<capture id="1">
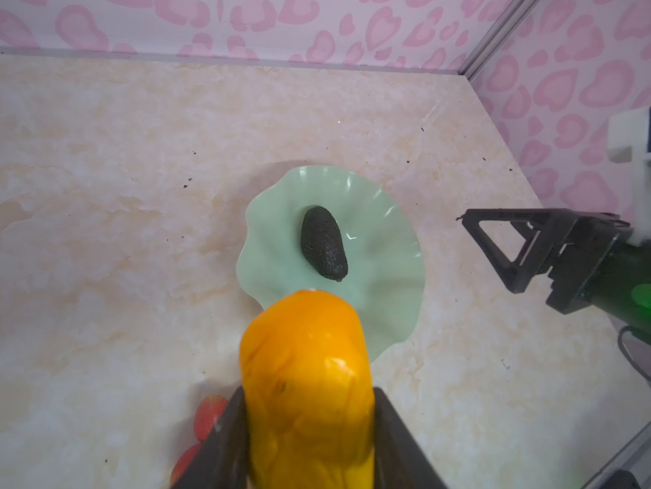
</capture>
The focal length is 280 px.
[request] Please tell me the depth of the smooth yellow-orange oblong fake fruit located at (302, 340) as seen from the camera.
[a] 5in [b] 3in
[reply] [b]
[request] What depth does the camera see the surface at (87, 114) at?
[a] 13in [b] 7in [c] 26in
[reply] [a]
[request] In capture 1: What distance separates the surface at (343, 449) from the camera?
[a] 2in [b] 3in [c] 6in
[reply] [b]
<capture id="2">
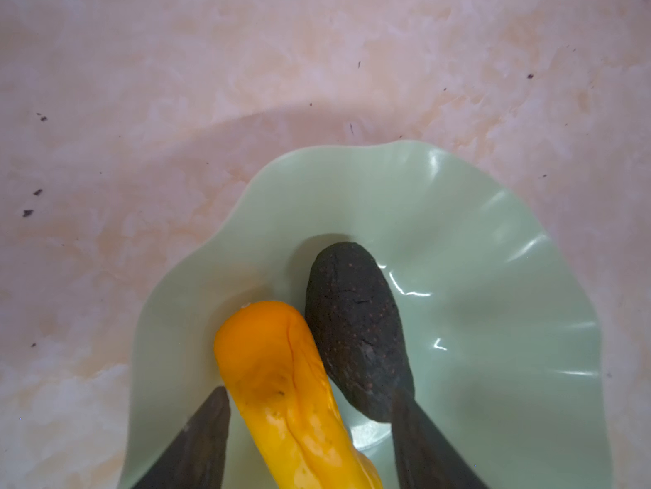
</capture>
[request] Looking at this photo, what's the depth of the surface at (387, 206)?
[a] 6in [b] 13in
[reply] [a]
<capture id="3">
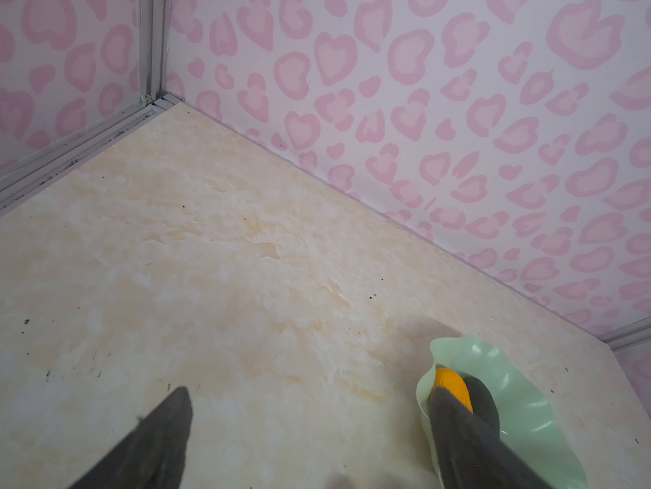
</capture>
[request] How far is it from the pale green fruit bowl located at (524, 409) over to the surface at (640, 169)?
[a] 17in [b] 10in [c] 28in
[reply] [a]
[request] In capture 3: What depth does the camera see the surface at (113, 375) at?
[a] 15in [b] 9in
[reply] [b]
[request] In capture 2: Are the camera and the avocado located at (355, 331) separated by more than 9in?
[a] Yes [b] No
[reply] [b]
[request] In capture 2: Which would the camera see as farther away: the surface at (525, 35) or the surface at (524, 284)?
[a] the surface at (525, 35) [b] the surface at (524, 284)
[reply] [a]
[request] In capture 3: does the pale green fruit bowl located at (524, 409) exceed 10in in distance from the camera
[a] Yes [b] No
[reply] [a]
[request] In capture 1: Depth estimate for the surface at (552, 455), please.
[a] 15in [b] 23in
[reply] [a]
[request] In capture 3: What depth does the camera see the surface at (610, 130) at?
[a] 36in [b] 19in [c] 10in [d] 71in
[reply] [b]
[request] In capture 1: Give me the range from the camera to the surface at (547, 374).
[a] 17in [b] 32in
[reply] [a]
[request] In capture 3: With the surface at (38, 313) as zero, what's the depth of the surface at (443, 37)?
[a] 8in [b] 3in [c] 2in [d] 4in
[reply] [a]
